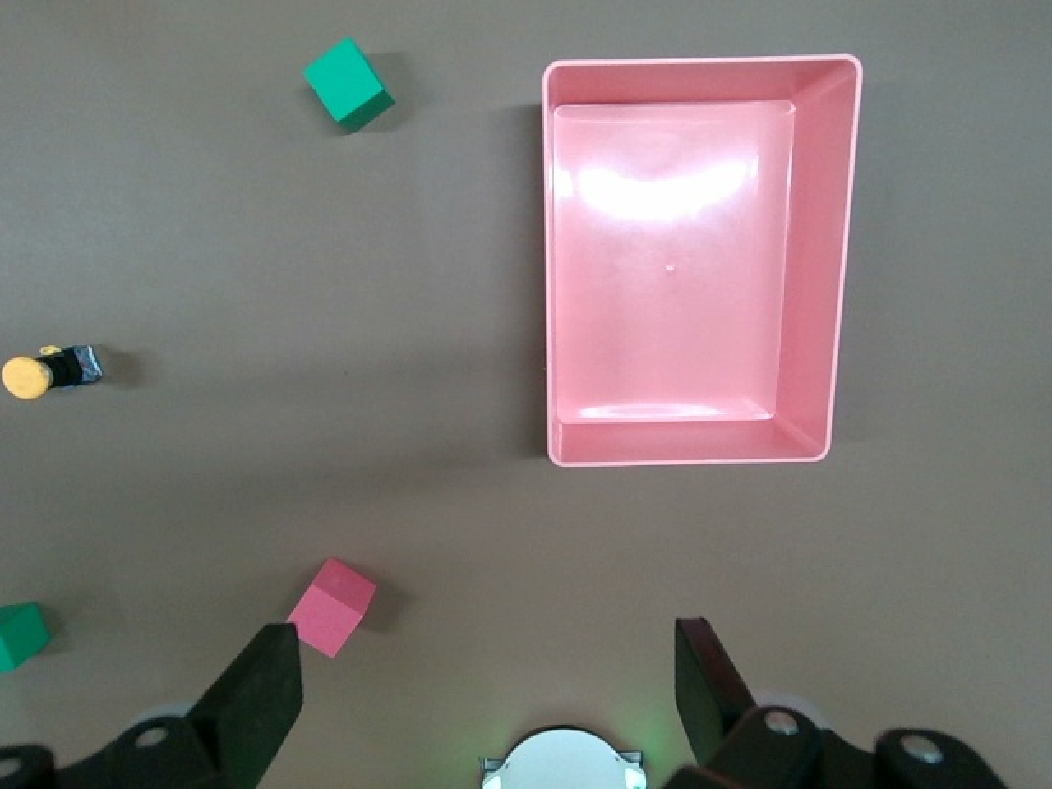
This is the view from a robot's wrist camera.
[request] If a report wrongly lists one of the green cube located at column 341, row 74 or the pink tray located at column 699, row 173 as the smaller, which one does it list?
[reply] the pink tray
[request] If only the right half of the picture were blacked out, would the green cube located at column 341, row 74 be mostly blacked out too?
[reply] no
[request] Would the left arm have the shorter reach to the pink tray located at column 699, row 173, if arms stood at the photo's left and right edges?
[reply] no
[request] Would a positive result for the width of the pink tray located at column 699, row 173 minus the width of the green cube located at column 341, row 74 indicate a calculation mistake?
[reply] no
